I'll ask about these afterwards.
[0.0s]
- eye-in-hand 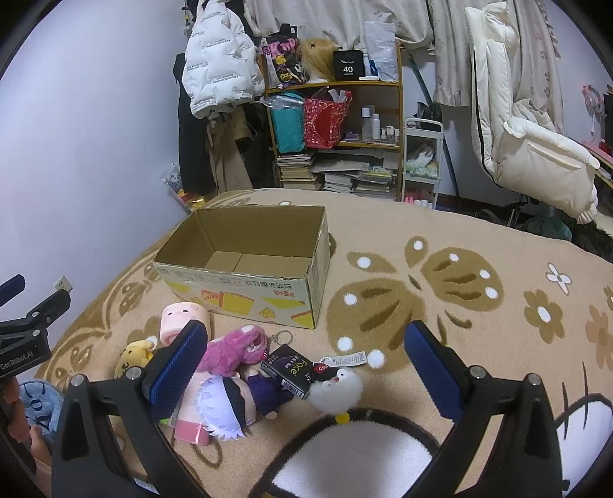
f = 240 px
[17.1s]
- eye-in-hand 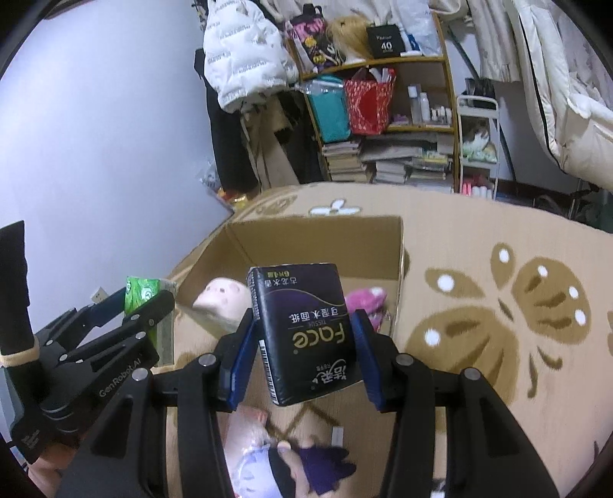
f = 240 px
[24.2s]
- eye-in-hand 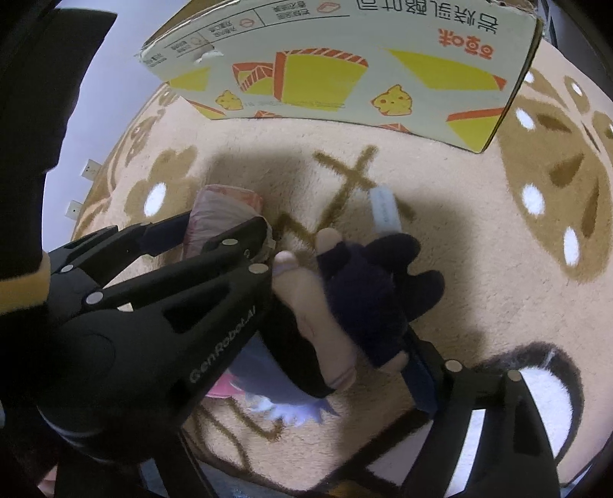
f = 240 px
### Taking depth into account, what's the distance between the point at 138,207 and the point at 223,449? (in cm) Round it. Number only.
23

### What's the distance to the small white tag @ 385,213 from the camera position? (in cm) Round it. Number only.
12

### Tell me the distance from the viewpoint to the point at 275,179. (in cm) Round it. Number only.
15

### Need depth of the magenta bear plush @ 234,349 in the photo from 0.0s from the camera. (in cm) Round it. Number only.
25

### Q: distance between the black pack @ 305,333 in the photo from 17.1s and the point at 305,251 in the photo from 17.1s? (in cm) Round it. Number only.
22

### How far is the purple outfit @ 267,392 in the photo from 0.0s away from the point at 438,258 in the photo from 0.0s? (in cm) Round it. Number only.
37

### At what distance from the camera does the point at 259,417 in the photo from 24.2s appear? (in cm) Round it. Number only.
12

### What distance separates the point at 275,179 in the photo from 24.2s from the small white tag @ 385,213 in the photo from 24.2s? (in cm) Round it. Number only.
7

